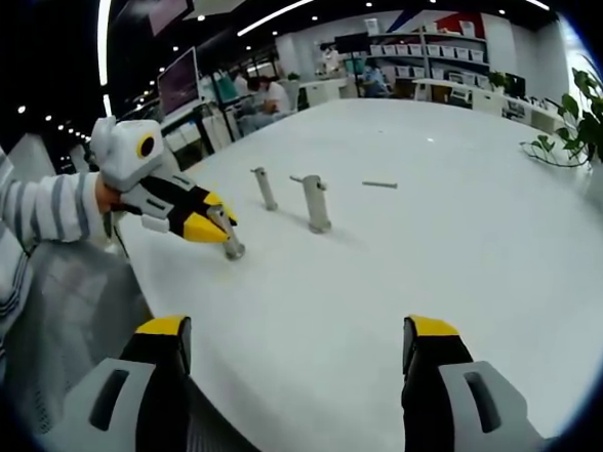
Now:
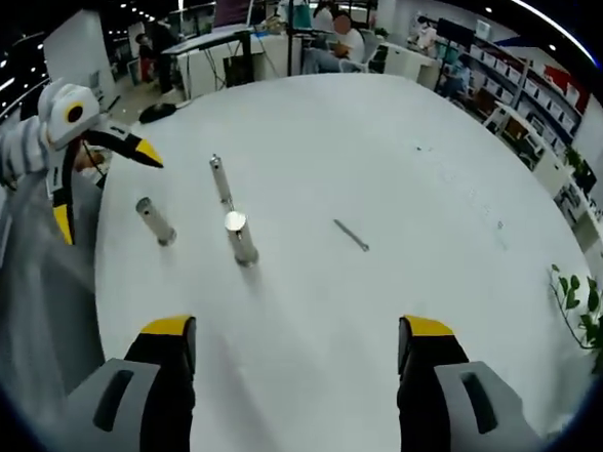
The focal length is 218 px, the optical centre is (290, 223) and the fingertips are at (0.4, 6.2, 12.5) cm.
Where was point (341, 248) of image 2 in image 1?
[380, 195]
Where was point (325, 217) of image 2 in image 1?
[355, 183]
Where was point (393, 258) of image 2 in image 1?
[416, 185]
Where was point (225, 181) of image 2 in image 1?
[268, 189]
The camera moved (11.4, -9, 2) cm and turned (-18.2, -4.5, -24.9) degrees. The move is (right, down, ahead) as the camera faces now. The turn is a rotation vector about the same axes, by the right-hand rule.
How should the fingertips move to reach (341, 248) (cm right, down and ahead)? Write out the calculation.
Same point in image 1: (380, 195)
Lens distortion: too large to triangulate
Depth by eye ≈ 23.2 cm
Right of the camera ≈ 5.6 cm
Down from the camera ≈ 2.7 cm
Offset = (right, down, depth) - fingertips = (5.6, 2.7, 23.2) - (0.4, 6.2, 12.5) = (5.2, -3.5, 10.7) cm
Is that point where the fingertips would close? no
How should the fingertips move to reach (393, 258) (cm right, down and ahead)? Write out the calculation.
Same point in image 1: (416, 185)
Lens distortion: significant, but it mostly cancels in the depth
Corrected for the turn = (416, 185) rotated by (18.2, 4.5, 24.9) degrees = (470, 177)
Parallax in y = 177 - 258 = -81 px
Pixels from centre = 177 - 223 = -46 px
Depth = (focal length * move down - pixels from centre * move ahead) / parallax = (218 * (-9) - (-46) * 2) / (-81) = (-1962 - (-92)) / (-81) = -1870 / (-81) = 23.1 cm
Right of the camera ≈ 12.0 cm
Down from the camera ≈ 4.1 cm
Offset = (right, down, depth) - fingertips = (12.0, 4.1, 23.1) - (0.4, 6.2, 12.5) = (11.6, -2.1, 10.6) cm
Is that point where the fingertips would close? no
